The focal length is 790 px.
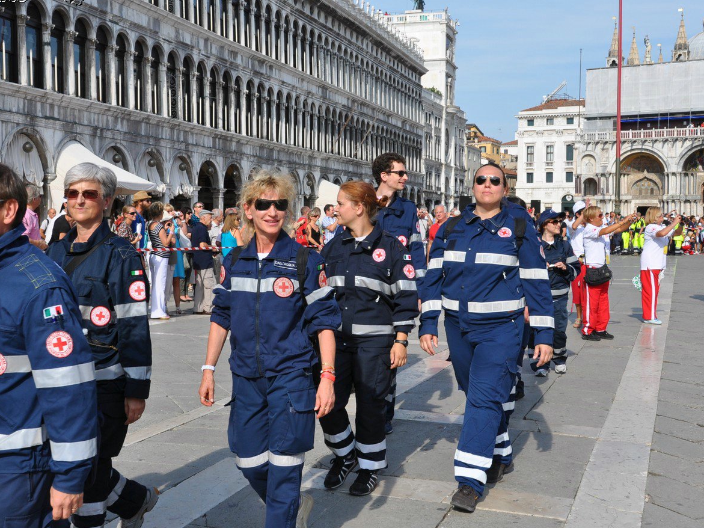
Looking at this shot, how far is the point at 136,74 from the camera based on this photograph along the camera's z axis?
27936mm

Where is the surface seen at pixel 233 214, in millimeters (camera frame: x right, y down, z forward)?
(-1761, -729, 11695)

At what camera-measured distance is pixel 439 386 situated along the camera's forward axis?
7496mm

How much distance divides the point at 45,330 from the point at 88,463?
17.2 inches

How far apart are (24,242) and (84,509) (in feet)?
4.38

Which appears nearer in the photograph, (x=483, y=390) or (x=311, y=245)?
(x=483, y=390)

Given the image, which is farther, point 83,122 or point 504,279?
point 83,122

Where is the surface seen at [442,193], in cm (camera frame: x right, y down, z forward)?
(856, -667, 7503)

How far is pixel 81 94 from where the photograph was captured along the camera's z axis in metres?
25.0

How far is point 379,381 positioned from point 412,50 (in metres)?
62.2

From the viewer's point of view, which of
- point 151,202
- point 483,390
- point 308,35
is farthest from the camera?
point 308,35

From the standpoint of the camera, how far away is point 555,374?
26.8 feet

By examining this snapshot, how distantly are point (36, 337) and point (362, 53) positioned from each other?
51943 millimetres

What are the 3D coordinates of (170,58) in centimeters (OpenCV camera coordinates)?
(-693, -783, 2997)

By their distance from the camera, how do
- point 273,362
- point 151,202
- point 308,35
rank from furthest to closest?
point 308,35 → point 151,202 → point 273,362

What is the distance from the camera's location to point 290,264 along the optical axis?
3.54 m

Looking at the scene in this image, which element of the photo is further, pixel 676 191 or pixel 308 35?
pixel 676 191

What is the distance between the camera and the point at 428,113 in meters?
71.2

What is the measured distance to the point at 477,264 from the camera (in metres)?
4.59

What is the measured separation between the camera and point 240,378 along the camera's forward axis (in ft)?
11.4

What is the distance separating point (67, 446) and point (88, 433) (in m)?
0.07

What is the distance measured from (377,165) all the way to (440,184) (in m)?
69.0

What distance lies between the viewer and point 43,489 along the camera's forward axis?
2.41 metres
